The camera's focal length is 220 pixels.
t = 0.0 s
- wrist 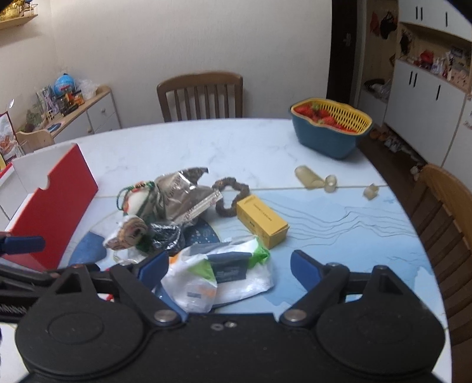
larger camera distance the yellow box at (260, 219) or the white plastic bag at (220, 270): the yellow box
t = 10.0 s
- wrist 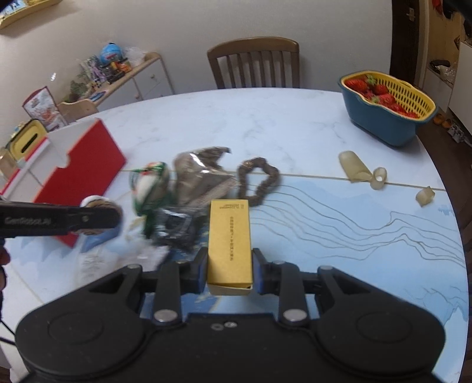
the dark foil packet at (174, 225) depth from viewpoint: 245 mm
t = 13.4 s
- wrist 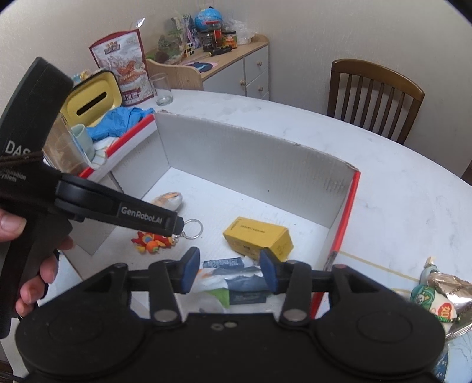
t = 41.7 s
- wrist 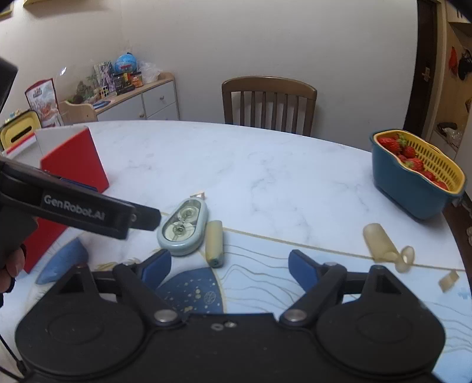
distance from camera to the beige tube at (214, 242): 212 mm
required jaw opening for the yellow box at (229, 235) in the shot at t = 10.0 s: 28 mm
